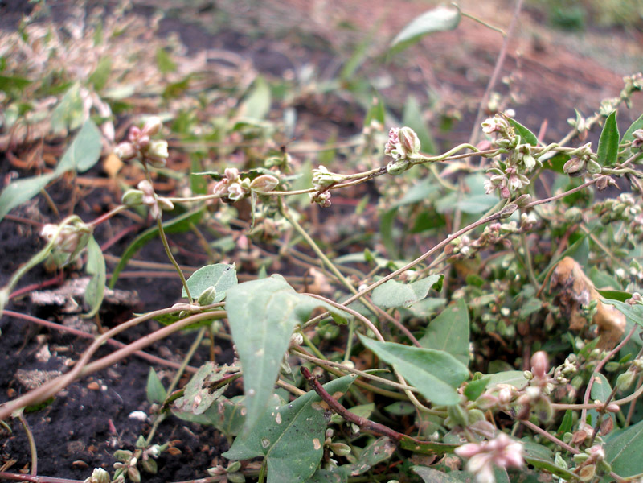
How wide do my fingers need to spread to hold the flower cluster at (513, 161) in cm? Leave out the unit.
=> 1.1
What depth would a depth sensor at the camera report for the green leaf at (264, 333) in cm? Leave out the unit.
=> 10.9
How wide must the gripper open to fit around the green leaf at (264, 333) in cm? Leave out the unit.
=> 2.1
What size is the flower cluster at (513, 161) along its longest edge in cm? Leave out the unit.
=> 1.9
